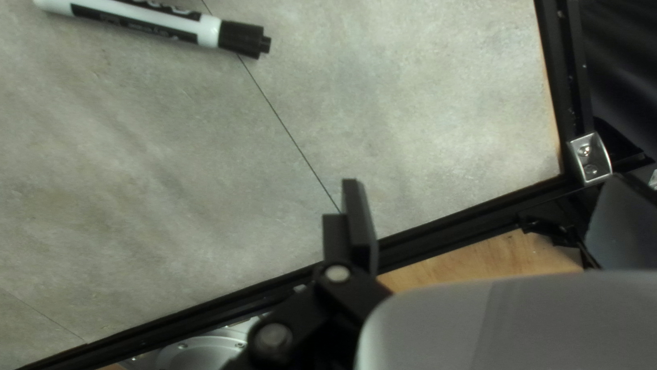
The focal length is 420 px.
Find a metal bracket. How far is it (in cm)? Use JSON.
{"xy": [592, 166], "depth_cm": 28.4}
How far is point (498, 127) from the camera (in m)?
0.28
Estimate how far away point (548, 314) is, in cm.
7.4
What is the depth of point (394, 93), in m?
0.26
